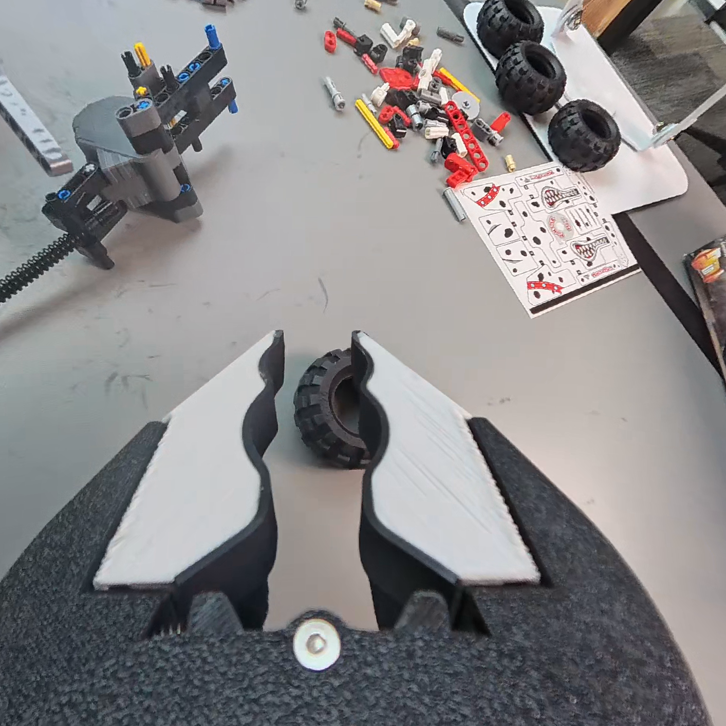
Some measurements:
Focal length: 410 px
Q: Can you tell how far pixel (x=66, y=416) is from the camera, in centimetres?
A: 15.5 cm
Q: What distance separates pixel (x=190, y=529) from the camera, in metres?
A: 0.066 m
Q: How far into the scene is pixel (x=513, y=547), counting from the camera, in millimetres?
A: 69 mm
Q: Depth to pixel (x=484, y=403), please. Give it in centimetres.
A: 24.4 cm
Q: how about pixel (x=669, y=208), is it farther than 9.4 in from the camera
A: yes
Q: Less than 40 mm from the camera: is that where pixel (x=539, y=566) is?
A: no
